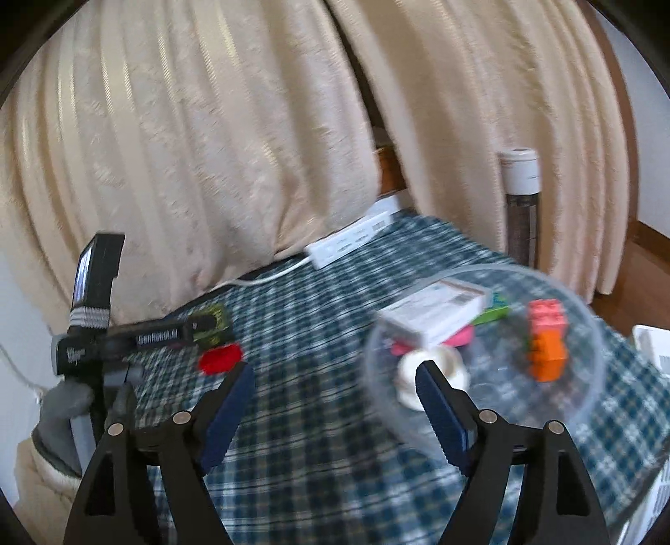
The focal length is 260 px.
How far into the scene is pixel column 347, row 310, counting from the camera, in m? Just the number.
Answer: 0.347
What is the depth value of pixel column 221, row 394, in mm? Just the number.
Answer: 84
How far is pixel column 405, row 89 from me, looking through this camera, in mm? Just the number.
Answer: 419
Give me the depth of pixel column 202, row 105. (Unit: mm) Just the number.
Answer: 322
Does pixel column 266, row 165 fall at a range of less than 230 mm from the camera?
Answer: No.
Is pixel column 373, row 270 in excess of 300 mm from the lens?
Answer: Yes.
